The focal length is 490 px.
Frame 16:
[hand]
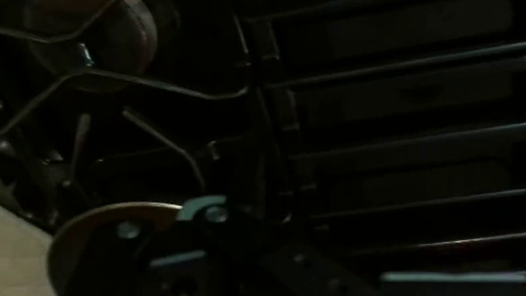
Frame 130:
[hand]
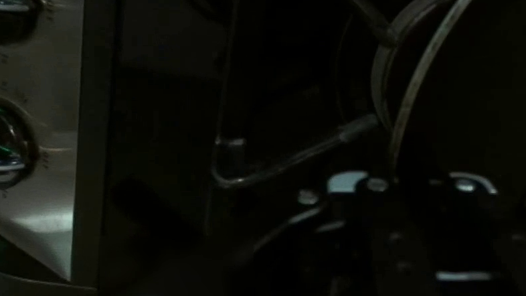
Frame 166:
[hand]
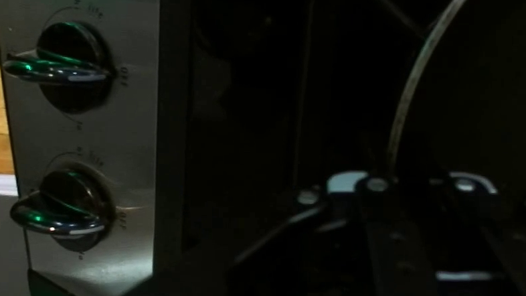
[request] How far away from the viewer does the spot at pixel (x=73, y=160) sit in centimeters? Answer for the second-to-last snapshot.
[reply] About 25.5 cm.
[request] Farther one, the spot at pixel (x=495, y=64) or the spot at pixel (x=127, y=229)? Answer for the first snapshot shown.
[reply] The spot at pixel (x=495, y=64).
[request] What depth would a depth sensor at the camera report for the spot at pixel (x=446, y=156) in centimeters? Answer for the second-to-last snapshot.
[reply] About 17.6 cm.
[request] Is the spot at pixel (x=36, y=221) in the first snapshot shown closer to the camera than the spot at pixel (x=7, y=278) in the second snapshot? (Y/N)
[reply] N.
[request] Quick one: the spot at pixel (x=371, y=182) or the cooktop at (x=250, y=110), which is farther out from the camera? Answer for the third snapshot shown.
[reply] The cooktop at (x=250, y=110).
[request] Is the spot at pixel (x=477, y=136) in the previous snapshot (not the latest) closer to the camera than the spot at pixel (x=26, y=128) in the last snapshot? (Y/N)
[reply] Y.
